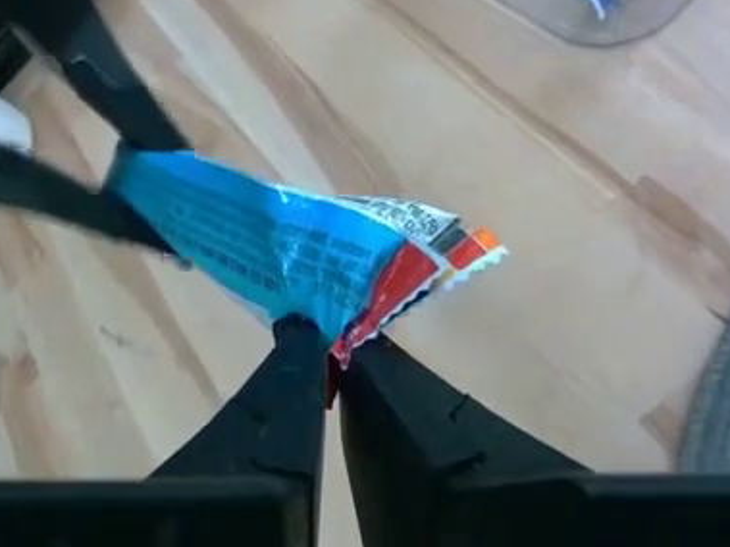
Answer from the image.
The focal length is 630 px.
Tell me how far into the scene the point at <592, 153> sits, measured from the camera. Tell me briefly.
It's about 26.2 cm away.
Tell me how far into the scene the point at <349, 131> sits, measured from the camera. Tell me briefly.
It's about 30.6 cm away.
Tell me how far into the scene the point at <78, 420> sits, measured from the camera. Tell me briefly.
It's about 31.6 cm away.
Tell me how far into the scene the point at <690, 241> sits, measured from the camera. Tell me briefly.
It's about 24.2 cm away.
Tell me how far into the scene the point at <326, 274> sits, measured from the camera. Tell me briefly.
It's about 10.6 cm away.
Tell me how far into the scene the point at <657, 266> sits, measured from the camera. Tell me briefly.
It's about 24.3 cm away.
